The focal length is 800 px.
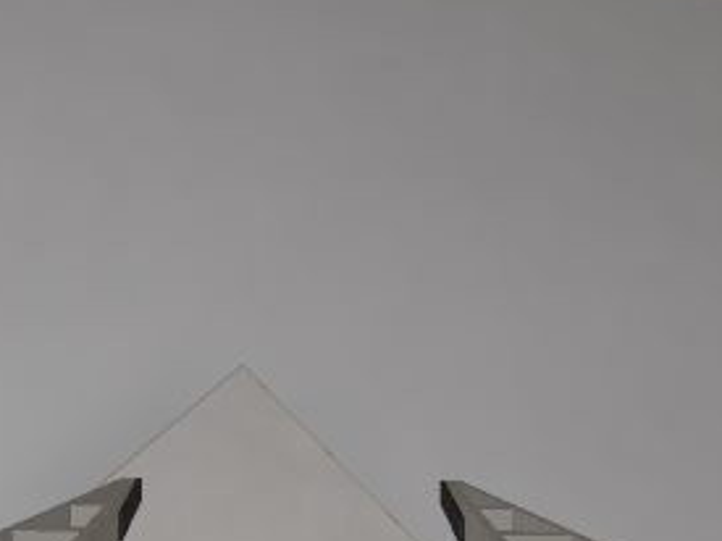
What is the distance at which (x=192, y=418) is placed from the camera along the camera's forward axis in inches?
9.33

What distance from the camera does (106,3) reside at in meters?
0.39

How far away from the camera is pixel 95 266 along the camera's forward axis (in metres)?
0.30

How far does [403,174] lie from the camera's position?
388 millimetres

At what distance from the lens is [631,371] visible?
14.45 inches

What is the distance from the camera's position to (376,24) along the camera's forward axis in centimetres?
45.2

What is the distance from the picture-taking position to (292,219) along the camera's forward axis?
1.142 ft

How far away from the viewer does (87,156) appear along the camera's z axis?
32.8 cm
